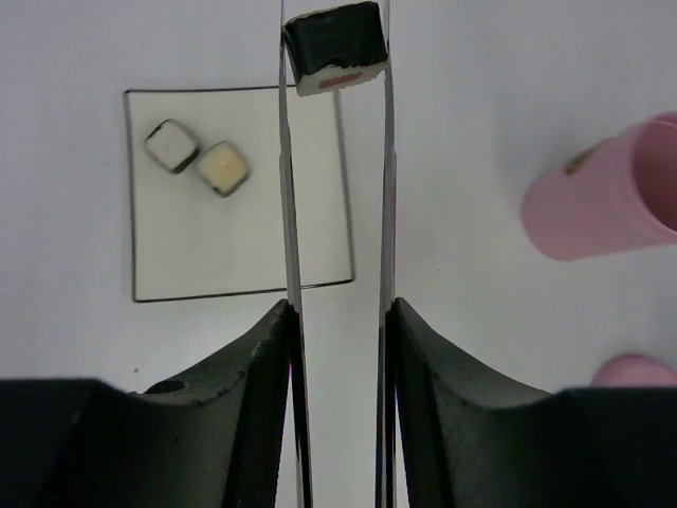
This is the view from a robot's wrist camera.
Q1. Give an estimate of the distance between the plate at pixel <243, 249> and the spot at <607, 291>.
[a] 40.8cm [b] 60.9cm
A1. a

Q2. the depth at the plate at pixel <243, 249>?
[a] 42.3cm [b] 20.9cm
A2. a

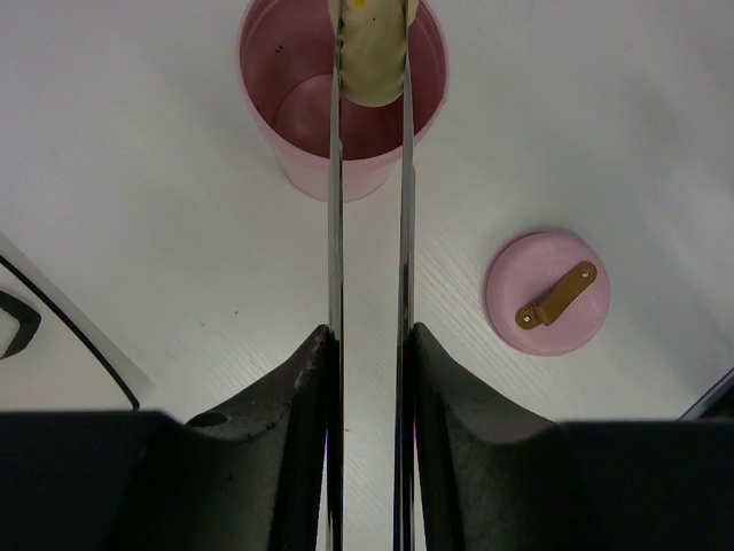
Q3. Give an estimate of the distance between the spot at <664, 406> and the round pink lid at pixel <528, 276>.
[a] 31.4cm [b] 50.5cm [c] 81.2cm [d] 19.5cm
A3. d

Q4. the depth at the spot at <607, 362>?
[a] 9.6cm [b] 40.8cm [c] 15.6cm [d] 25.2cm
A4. b

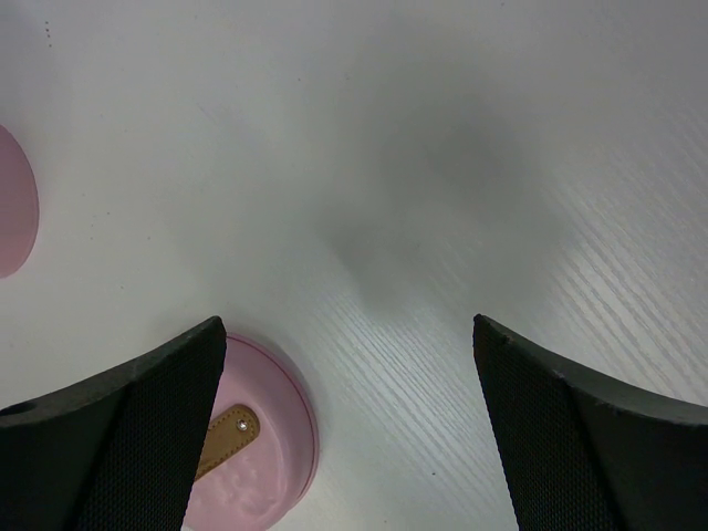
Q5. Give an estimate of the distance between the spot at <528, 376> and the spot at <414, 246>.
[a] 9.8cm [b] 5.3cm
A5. a

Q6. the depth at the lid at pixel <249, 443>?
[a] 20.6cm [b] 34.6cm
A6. a

